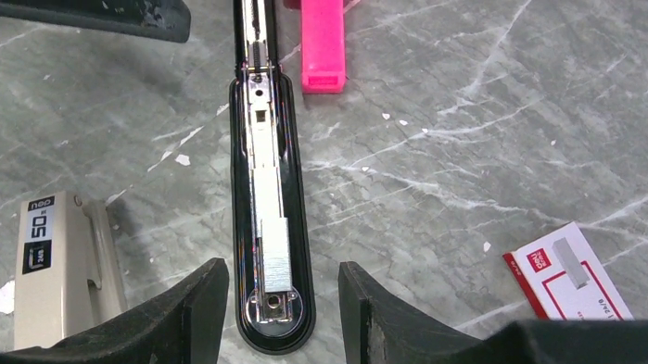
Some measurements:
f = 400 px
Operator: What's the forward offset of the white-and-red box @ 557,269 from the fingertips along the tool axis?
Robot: 3.2 cm
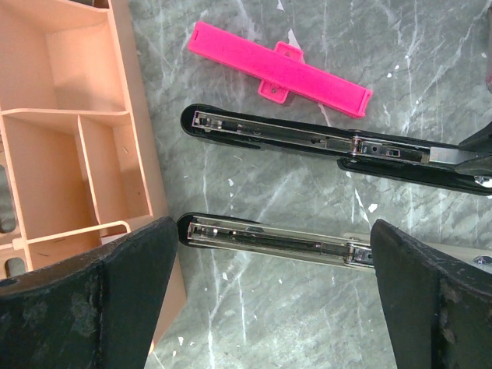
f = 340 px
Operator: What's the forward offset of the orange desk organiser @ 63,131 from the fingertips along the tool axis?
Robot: 11.1 cm
